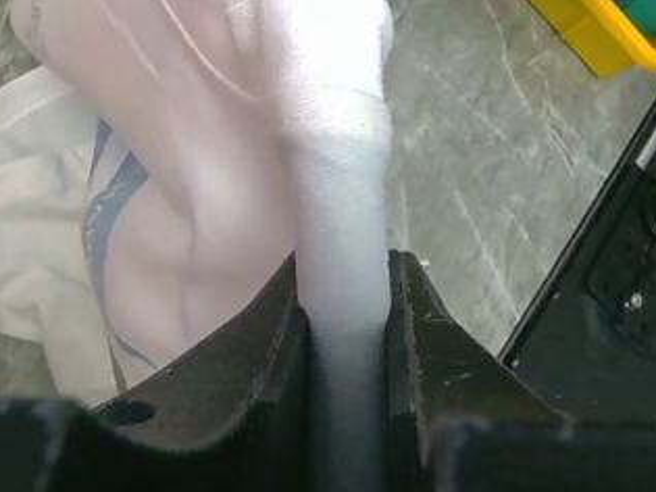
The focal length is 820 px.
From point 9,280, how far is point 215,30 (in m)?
0.298

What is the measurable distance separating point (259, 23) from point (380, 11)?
1.7cm

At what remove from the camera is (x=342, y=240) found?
110mm

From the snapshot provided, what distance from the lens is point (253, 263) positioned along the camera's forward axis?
0.162 m

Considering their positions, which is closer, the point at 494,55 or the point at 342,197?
the point at 342,197

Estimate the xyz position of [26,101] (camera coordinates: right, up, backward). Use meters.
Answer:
(-0.156, 0.076, -0.431)

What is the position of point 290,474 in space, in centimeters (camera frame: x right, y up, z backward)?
(-0.4, -2.5, -9.3)

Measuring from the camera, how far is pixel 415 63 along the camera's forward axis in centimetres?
53.6

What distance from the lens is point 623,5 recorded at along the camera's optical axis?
56.3cm

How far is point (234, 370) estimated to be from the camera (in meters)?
0.091

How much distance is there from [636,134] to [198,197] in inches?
20.36

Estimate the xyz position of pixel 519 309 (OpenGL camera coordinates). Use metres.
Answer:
(0.125, -0.041, -0.527)

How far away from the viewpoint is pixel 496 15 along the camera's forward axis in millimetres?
576

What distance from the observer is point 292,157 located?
0.113 m

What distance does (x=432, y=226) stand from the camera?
0.514 meters

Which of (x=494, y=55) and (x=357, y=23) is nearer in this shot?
(x=357, y=23)

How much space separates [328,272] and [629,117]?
21.96 inches

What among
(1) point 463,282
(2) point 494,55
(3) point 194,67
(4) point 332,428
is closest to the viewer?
(4) point 332,428

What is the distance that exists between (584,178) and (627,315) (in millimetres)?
102

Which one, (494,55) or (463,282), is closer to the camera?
(463,282)

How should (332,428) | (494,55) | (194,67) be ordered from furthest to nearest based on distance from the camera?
(494,55) → (194,67) → (332,428)

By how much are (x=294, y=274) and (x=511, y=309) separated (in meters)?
0.419

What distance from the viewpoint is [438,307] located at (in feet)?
0.367
